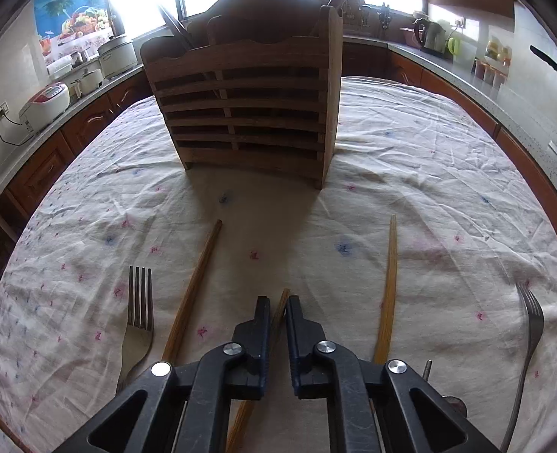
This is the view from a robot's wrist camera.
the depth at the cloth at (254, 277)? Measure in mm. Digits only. 137
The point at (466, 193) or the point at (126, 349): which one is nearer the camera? point at (126, 349)
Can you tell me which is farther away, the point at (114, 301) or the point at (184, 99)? point at (184, 99)
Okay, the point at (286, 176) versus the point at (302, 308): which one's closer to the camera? point at (302, 308)
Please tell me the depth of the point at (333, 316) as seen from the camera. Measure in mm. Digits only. 118
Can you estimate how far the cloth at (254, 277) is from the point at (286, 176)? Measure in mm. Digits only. 94
